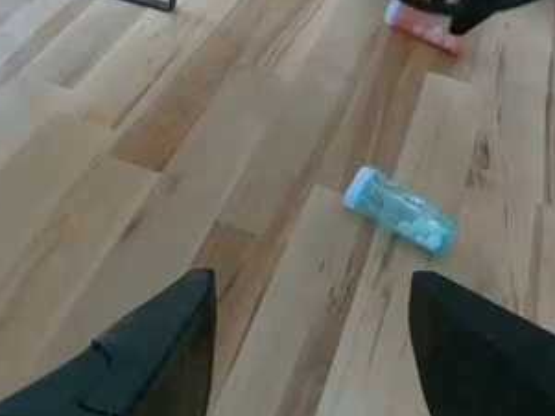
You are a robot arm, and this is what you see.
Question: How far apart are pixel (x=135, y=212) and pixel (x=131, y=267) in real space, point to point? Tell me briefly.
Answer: Pixel (x=131, y=267) lies at a distance from pixel (x=135, y=212) of about 3.7 cm.

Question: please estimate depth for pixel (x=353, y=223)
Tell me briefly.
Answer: The camera sees pixel (x=353, y=223) at a depth of 34.9 cm.

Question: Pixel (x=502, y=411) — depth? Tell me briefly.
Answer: Measured from the camera, pixel (x=502, y=411) is 7.6 cm away.

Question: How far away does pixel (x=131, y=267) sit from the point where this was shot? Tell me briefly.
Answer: From the viewpoint of this photo, pixel (x=131, y=267) is 31.8 cm away.

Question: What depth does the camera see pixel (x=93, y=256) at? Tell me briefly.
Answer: Measured from the camera, pixel (x=93, y=256) is 32.0 cm away.

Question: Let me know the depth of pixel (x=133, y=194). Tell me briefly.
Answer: The z-distance from the camera to pixel (x=133, y=194) is 35.0 cm.

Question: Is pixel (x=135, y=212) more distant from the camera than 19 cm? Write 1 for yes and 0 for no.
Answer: 1

